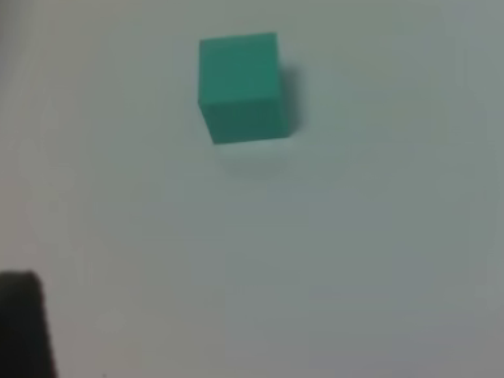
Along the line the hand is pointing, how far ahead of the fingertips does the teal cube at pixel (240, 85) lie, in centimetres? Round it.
26 cm
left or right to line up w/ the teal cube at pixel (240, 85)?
left
